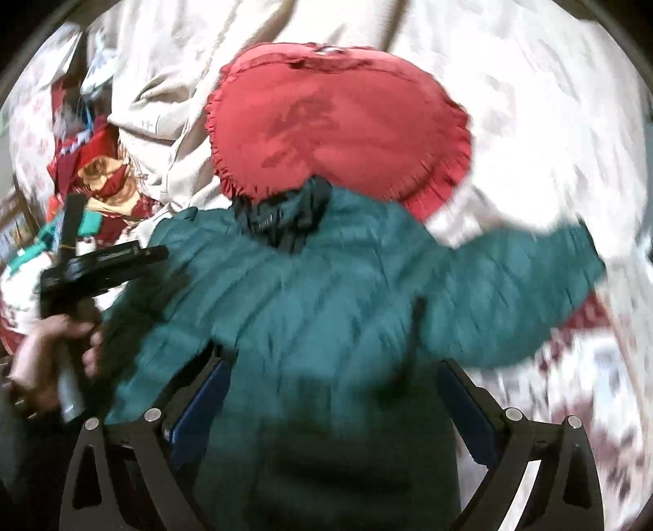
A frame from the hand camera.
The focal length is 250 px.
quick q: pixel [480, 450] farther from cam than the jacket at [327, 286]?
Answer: no
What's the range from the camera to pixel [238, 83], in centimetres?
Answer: 27.8 cm
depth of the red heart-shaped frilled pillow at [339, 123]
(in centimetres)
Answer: 28.8 cm
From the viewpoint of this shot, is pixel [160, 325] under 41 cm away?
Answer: yes
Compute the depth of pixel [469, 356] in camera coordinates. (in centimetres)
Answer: 22.6 cm
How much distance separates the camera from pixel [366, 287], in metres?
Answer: 0.283 m
